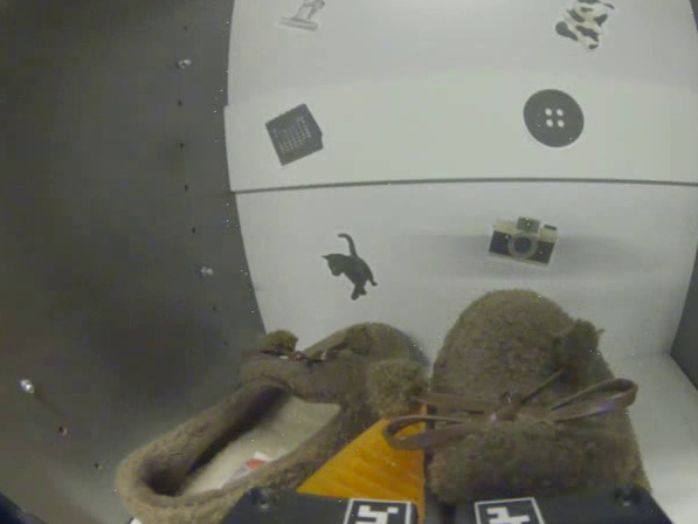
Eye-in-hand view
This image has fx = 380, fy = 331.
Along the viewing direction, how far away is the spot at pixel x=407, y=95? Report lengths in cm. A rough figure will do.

22

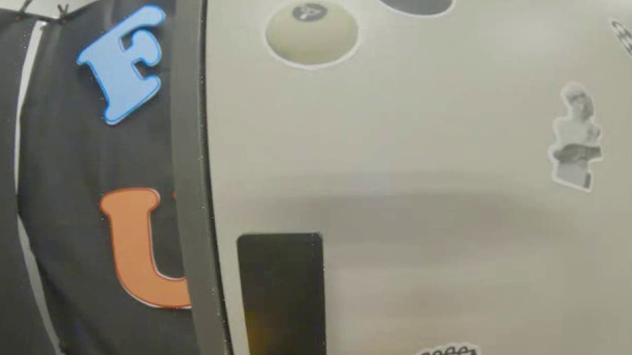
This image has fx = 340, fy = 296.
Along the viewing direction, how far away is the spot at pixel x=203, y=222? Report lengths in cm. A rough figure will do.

15

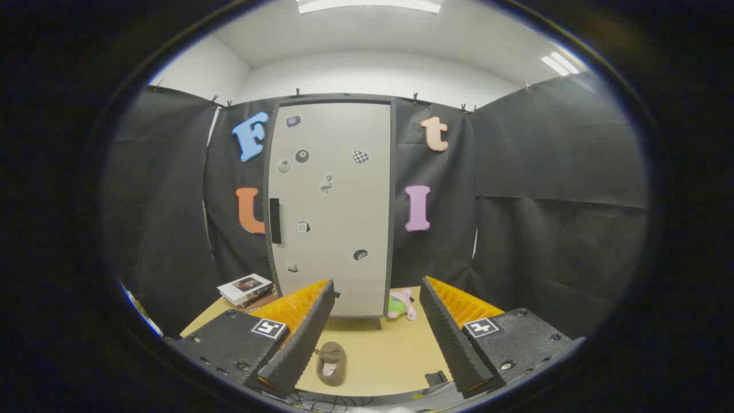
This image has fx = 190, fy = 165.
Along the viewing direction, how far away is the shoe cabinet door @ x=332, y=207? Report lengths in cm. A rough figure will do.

50

